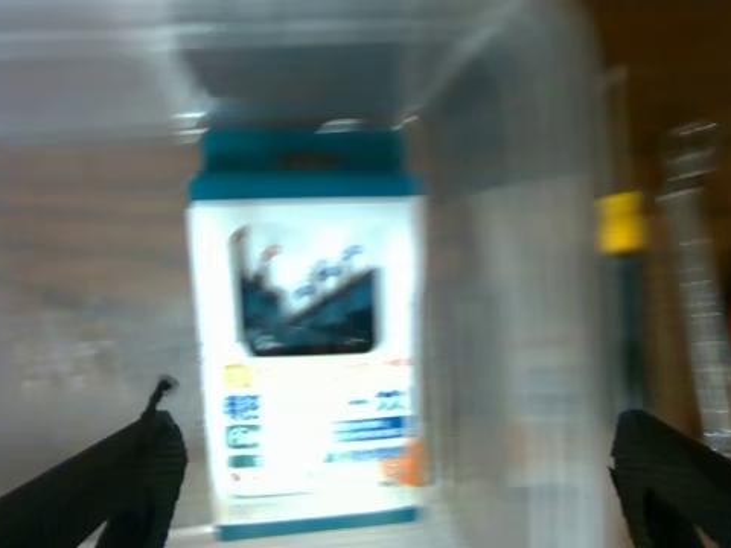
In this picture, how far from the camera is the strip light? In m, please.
not found
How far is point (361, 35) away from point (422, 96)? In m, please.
0.032 m
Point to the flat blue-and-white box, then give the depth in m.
(311, 350), 0.172 m
